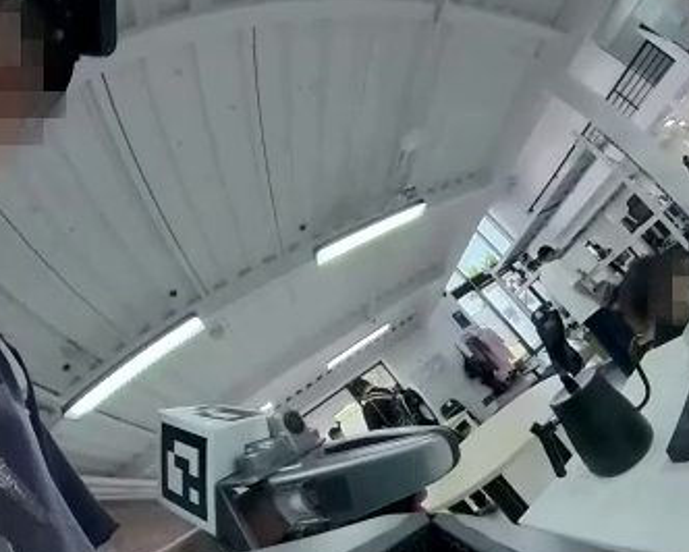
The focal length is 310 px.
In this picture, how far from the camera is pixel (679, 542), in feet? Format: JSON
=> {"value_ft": 0.4}
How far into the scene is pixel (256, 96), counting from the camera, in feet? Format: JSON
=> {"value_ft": 5.9}
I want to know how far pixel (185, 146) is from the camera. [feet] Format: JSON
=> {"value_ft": 5.8}
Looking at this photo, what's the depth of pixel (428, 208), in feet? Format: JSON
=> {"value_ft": 11.2}
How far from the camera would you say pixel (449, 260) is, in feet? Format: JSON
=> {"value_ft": 16.0}
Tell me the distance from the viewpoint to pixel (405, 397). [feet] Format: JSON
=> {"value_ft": 7.5}
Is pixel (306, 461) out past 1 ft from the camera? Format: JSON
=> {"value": false}
